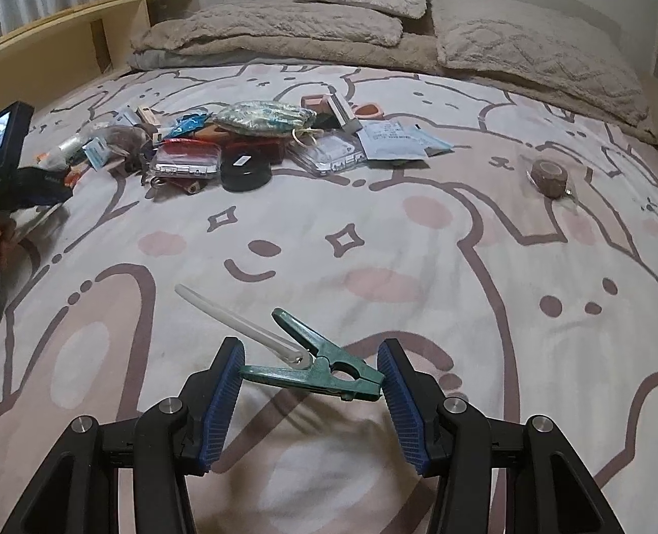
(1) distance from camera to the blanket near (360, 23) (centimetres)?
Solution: roughly 62.3 cm
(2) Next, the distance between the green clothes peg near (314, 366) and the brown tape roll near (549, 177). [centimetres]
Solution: roughly 32.6 cm
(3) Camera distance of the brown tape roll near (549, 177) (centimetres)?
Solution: roughly 27.3 cm
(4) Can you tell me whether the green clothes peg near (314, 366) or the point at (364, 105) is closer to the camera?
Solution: the green clothes peg near (314, 366)
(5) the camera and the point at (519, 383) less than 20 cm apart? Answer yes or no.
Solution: yes
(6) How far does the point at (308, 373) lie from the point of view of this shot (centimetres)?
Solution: roughly 10.7 cm
